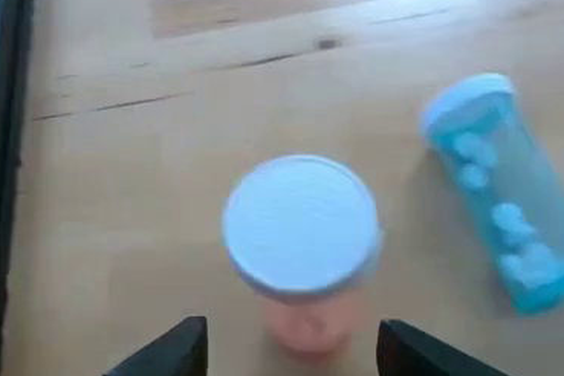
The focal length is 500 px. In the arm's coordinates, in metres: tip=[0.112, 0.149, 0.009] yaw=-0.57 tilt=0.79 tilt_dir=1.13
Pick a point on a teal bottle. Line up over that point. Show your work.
Teal bottle: pixel (512, 233)
Where the gripper would land: (302, 342)
Error right in the image: about 0.058 m
Error up in the image: about 0.035 m
Image right, in the arm's axes = (cos(yaw), sin(yaw)) = (cos(-0.57), sin(-0.57)) = (0.842, -0.540)
Image up, in the arm's axes = (-sin(yaw), cos(yaw)) = (0.540, 0.842)
Move = error right * image right + error up * image up = 0.058 * (0.842, -0.540) + 0.035 * (0.540, 0.842) = (0.068, -0.002) m
New position = tip + move = (0.112, 0.149) + (0.068, -0.002) = (0.180, 0.147) m
Distance to move = sqrt(0.068^2 + (-0.002)^2) = 0.068 m
Already lined up (within 0.02 m)? 0.068 >= 0.02, so no
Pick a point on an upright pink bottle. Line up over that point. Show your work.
Upright pink bottle: pixel (301, 272)
Where the gripper would land: (302, 342)
Error right in the image: about 0.001 m
Error up in the image: about 0.006 m
Image right, in the arm's axes = (cos(yaw), sin(yaw)) = (cos(-0.57), sin(-0.57)) = (0.842, -0.540)
Image up, in the arm's axes = (-sin(yaw), cos(yaw)) = (0.540, 0.842)
Move = error right * image right + error up * image up = 0.001 * (0.842, -0.540) + 0.006 * (0.540, 0.842) = (0.004, 0.005) m
New position = tip + move = (0.112, 0.149) + (0.004, 0.005) = (0.116, 0.154) m
Distance to move = sqrt(0.004^2 + 0.005^2) = 0.006 m
Already lined up (within 0.02 m)? 0.006 < 0.02, so yes
